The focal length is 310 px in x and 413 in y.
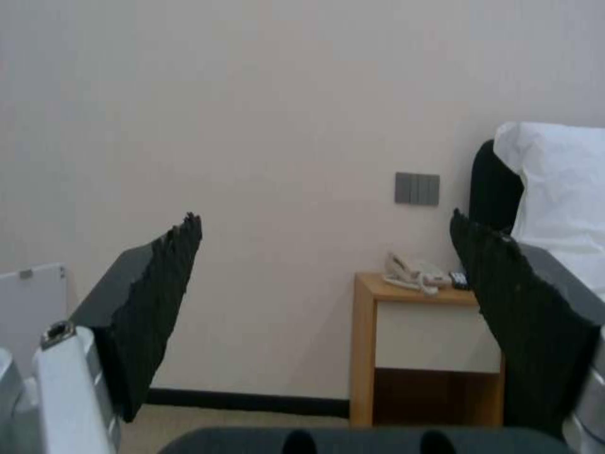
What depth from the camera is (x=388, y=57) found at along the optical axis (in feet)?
3.82

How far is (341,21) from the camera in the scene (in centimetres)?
115.4

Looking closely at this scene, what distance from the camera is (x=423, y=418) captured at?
3.487 ft

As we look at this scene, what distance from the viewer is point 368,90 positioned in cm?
116.8

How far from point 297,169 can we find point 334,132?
178mm

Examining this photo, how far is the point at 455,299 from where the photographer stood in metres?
0.87

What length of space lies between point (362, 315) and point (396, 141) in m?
0.52

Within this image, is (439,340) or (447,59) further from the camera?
(447,59)

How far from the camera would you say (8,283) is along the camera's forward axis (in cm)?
93.8

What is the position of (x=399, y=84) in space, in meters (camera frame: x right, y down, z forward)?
(0.366, -0.404, 1.169)

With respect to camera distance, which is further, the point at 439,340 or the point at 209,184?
the point at 209,184

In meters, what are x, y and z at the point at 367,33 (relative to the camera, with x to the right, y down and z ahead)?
(0.243, -0.547, 1.157)

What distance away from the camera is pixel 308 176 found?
1.18 metres

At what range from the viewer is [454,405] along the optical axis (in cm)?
108.0

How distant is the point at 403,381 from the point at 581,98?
3.470 ft

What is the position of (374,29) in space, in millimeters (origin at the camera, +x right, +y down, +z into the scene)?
(269, -556, 1157)

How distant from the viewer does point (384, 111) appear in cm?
117.3

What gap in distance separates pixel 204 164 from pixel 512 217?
111.2 cm

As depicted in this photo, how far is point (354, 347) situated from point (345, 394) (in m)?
0.19

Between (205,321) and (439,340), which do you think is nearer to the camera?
(439,340)

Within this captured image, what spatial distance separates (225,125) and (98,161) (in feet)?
1.63
